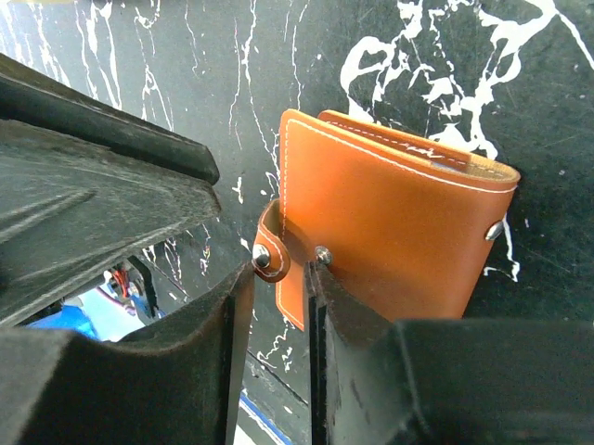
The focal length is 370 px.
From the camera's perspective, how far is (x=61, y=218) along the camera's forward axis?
9.7 cm

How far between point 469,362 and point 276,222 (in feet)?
0.409

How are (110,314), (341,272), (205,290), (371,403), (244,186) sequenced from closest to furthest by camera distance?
(371,403) → (341,272) → (244,186) → (205,290) → (110,314)

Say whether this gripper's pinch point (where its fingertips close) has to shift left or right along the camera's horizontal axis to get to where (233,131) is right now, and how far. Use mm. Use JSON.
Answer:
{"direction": "left", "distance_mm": 24}

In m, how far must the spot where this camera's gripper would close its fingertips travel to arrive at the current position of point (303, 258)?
0.011

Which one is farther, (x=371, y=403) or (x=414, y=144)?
(x=414, y=144)

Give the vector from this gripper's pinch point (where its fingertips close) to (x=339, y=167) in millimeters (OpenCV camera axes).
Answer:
(22, -36, -29)

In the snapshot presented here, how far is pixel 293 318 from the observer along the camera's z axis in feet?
0.571

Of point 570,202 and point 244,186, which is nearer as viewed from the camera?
point 570,202

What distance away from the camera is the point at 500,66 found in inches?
3.72

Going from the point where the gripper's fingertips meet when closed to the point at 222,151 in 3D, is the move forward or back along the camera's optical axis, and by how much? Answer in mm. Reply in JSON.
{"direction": "forward", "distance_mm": 44}

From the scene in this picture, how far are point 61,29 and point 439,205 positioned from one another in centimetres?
31.3

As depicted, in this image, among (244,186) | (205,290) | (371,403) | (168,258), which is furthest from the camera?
(168,258)

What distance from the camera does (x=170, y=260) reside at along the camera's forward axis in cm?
30.3

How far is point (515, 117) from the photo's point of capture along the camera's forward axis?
97 millimetres

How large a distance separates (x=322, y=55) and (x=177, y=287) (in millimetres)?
251

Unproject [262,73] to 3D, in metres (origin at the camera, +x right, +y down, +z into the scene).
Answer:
(-0.015, -0.064, 0.153)

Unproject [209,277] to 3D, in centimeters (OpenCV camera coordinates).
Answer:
(-6.4, 3.8, 26.5)

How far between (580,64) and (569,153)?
0.021 meters

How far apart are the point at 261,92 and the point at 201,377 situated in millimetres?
129

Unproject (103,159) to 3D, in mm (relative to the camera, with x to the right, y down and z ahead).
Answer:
(-49, -17, 91)

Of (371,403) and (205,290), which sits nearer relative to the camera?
(371,403)

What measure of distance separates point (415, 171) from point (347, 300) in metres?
0.041

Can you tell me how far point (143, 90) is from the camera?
0.738 feet

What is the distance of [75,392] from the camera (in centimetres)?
3.0

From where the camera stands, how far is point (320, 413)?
0.079m

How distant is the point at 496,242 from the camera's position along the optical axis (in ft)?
0.372
